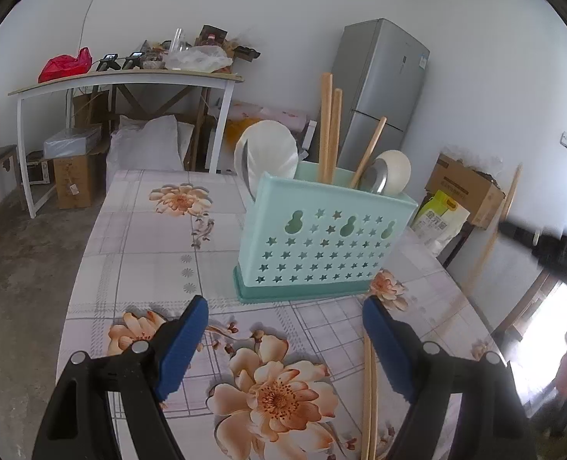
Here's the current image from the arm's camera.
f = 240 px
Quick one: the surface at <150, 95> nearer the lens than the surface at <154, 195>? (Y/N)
N
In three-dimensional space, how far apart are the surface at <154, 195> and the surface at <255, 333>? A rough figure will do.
Approximately 0.30 metres
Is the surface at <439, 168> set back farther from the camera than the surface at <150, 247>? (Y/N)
Y
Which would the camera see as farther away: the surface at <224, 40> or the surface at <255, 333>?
The surface at <224, 40>
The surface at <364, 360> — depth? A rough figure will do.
Approximately 0.22 metres
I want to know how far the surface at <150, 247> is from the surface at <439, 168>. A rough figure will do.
Approximately 1.63 metres
